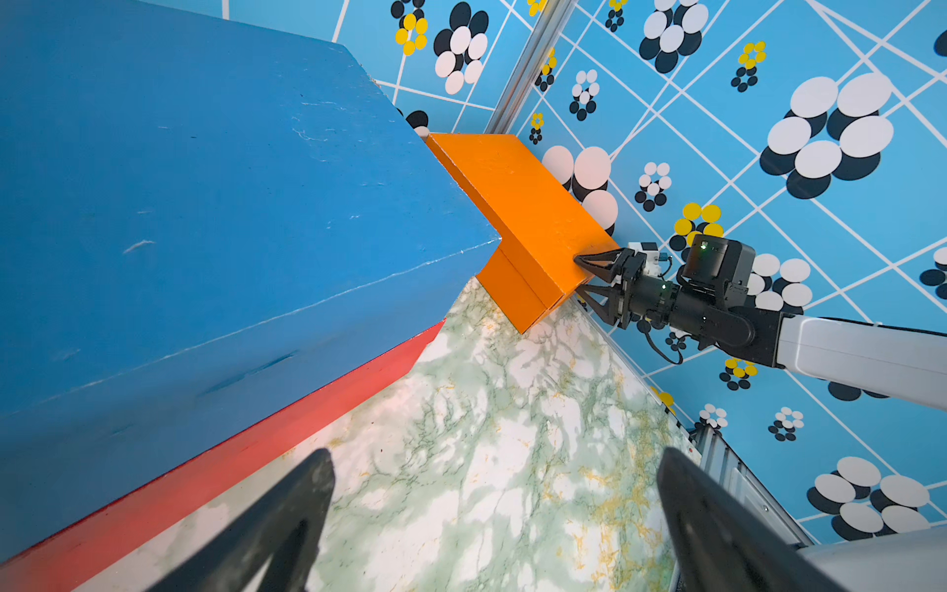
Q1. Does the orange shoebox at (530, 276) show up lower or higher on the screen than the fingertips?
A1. The orange shoebox at (530, 276) is higher in the picture.

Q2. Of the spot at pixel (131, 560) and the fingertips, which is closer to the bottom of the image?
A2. The spot at pixel (131, 560) is nearer the bottom of the image than the fingertips.

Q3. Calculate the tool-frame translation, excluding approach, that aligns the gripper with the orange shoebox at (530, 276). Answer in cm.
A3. Move 6.4 centimetres right and 13.7 centimetres down.

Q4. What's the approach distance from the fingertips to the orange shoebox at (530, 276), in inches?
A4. The orange shoebox at (530, 276): 15.3 inches.

